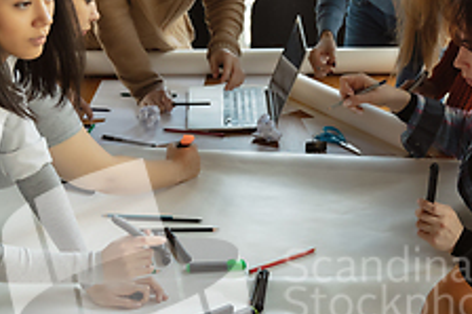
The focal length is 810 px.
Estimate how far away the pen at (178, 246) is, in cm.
139.5
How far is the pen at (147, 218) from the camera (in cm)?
150.3
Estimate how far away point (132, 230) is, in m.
1.43
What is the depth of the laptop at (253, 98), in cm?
194.2
